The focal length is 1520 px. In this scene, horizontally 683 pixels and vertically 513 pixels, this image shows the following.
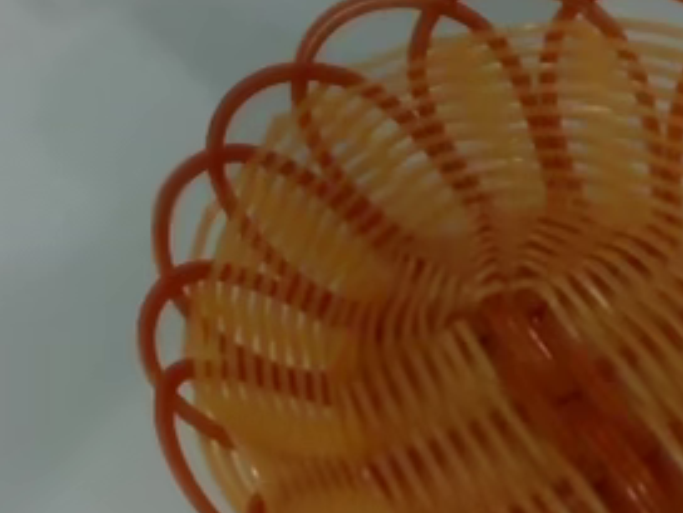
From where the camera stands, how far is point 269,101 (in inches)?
15.34

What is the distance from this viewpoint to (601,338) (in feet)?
0.928

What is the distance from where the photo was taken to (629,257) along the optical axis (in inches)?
11.54

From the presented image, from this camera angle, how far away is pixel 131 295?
14.50 inches

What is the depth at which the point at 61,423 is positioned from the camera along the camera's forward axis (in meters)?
0.349

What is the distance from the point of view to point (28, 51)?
17.35 inches

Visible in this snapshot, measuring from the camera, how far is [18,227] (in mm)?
396

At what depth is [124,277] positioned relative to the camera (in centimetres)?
37.3

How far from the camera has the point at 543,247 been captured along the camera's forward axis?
30.1cm
